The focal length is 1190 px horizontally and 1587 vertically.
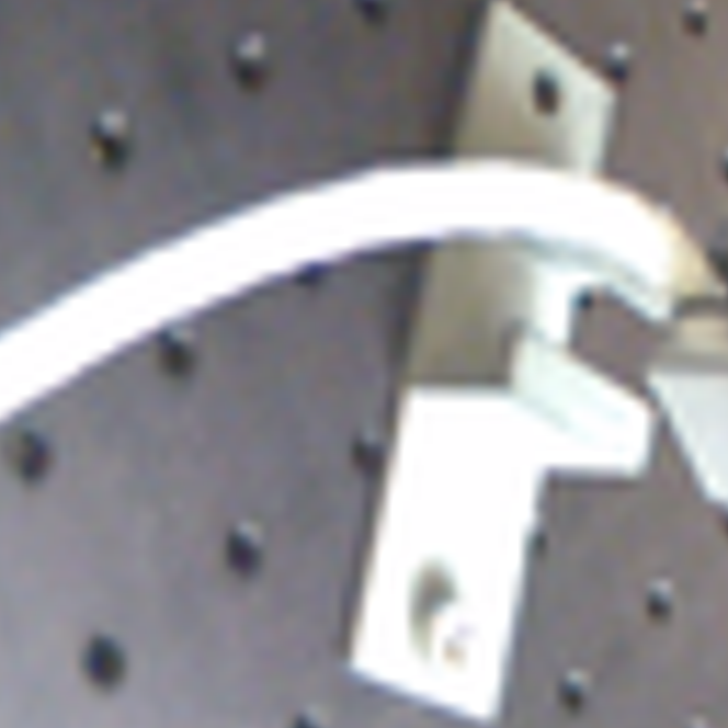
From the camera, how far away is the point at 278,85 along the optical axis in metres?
0.181

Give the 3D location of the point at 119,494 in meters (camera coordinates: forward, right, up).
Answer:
(0.166, -0.035, -0.014)

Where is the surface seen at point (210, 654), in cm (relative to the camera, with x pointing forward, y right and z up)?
(17.3, -2.3, -3.2)

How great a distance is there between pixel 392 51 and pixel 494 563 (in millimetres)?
66

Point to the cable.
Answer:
(199,301)

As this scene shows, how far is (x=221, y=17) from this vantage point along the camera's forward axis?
6.94 inches

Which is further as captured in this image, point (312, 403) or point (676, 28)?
point (676, 28)

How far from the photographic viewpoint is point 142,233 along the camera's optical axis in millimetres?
169

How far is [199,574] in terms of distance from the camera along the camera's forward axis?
172 mm

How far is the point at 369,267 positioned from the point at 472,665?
0.166ft

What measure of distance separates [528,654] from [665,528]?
38 millimetres

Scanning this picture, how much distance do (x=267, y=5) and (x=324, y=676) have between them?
78mm

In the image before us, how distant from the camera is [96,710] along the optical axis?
163 millimetres

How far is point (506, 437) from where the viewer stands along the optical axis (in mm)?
195

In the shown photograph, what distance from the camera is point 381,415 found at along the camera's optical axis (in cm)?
19.0

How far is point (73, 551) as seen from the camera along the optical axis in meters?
0.162

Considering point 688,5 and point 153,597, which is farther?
point 688,5

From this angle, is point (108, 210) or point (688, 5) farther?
point (688, 5)
